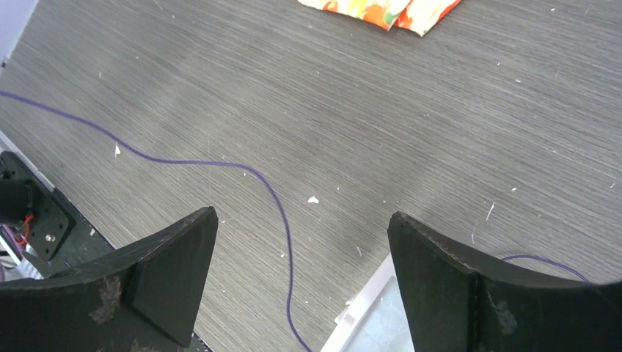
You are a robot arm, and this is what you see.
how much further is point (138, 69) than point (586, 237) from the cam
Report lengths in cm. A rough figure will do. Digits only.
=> 18
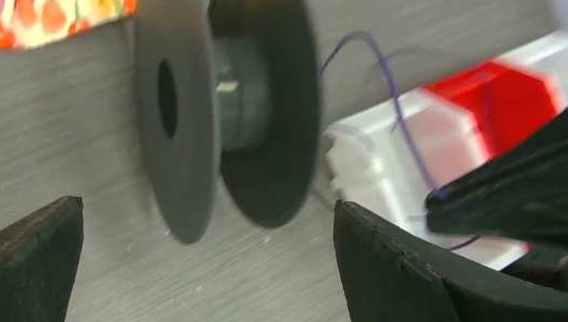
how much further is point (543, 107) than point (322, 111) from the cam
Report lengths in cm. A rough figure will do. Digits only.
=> 27
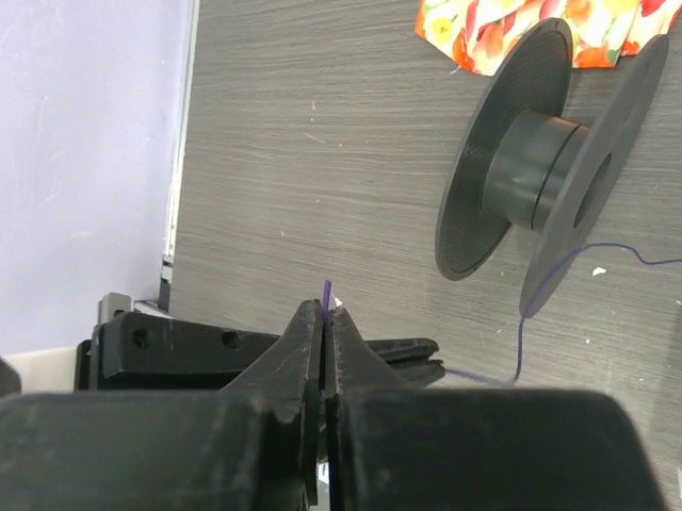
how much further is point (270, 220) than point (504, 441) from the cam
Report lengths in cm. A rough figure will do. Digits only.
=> 59
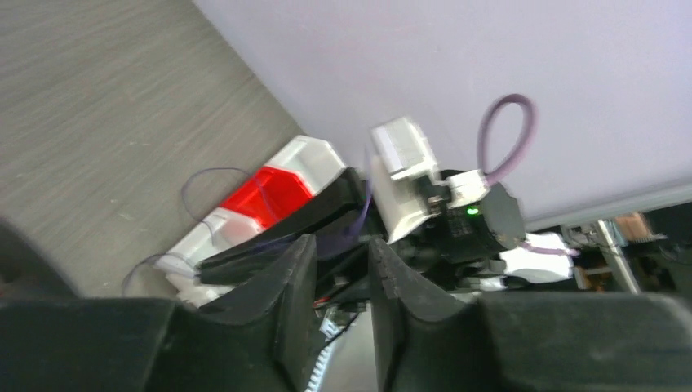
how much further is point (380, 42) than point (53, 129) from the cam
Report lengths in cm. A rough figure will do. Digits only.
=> 20
